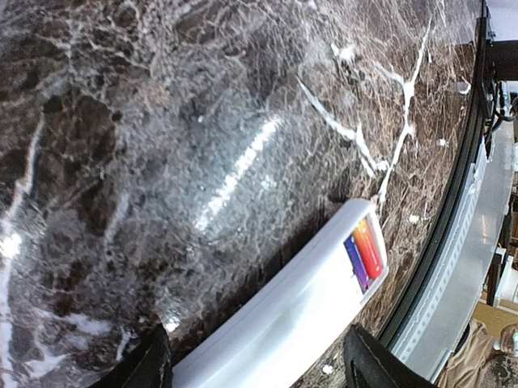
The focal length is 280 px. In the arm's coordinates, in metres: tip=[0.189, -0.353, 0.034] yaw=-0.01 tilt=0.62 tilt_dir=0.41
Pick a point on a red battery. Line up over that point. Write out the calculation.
Red battery: pixel (368, 246)
Spot straight below the gripper: (255, 338)
Offset right in the picture ~ 0.063 m
Offset up in the picture ~ 0.023 m
Picture right, in the arm's axes = (cos(yaw), sin(yaw)) = (cos(-0.01), sin(-0.01)) = (1.000, -0.010)
Picture up, in the arm's axes = (-sin(yaw), cos(yaw)) = (0.010, 1.000)
Move = offset right * picture right + offset up * picture up = 0.063 * (1.000, -0.010) + 0.023 * (0.010, 1.000) = (0.063, 0.022) m
Target = tip + move = (0.189, -0.353) + (0.063, 0.022) = (0.252, -0.331) m
Distance to move = sqrt(0.063**2 + 0.022**2) = 0.067 m
Lined up before the move (within 0.02 m)? 0.067 >= 0.02, so no
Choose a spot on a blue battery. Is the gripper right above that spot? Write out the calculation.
Blue battery: pixel (354, 263)
Spot straight below the gripper: (255, 338)
Offset right in the picture ~ 0.054 m
Offset up in the picture ~ 0.017 m
Picture right, in the arm's axes = (cos(yaw), sin(yaw)) = (cos(-0.01), sin(-0.01)) = (1.000, -0.010)
Picture up, in the arm's axes = (-sin(yaw), cos(yaw)) = (0.010, 1.000)
Move = offset right * picture right + offset up * picture up = 0.054 * (1.000, -0.010) + 0.017 * (0.010, 1.000) = (0.054, 0.016) m
Target = tip + move = (0.189, -0.353) + (0.054, 0.016) = (0.243, -0.337) m
Distance to move = sqrt(0.054**2 + 0.016**2) = 0.056 m
Lined up (within 0.02 m)? 0.056 >= 0.02, so no
